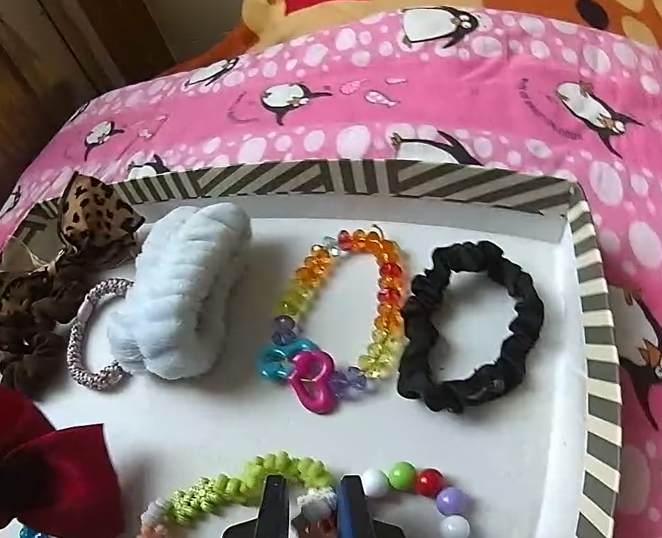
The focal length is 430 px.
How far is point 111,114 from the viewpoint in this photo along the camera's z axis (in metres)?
0.364

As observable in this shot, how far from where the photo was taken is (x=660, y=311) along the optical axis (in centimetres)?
14.5

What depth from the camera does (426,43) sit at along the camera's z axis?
0.832ft

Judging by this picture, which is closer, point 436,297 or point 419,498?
point 419,498

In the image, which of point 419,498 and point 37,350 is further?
point 37,350

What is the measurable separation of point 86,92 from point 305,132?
0.517m

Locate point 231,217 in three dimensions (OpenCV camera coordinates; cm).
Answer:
(-4.3, -2.4, 18.5)

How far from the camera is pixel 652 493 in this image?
4.09 inches

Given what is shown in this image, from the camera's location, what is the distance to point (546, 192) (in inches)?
6.33

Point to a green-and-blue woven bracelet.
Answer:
(224, 486)

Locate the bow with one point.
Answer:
(49,479)

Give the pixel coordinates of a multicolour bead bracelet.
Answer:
(447,514)

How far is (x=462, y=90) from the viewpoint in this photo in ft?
0.758

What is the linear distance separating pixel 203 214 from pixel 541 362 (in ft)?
0.495

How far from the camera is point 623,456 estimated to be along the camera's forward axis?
0.379 ft

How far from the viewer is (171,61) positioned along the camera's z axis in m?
0.659

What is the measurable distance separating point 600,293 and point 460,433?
6.8cm

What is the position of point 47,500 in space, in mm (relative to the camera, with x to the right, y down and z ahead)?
(-104, 77, 114)

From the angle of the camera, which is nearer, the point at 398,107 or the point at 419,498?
the point at 419,498
